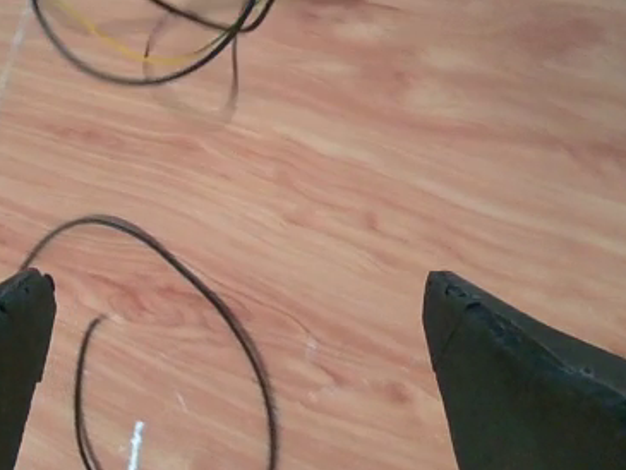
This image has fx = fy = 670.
**Question:** Which lies at a shorter distance from the camera: the spot at [443, 427] or the spot at [553, 405]?
**Answer:** spot at [553, 405]

**Question:** For this image, determine the depth of the spot at [138, 167]. (in metres) Number only.
**Answer:** 0.375

**Question:** The spot at [30, 465] is how far from the camera? (in metres) Number only.
**Answer:** 0.348

**Question:** Answer this for the image: the spot at [499, 445] closer to the camera than the spot at [350, 199]?
**Answer:** yes

**Question:** dist the spot at [138, 167] to the spot at [499, 445]? (in metres) Number only.
**Answer:** 0.301

**Question:** Does the spot at [105, 45] sit beyond the 0.19 metres mark from the camera?
**Answer:** yes

**Question:** Find the distance between the spot at [350, 199] and the spot at [30, 465]. (in metres) Number only.
**Answer:** 0.221

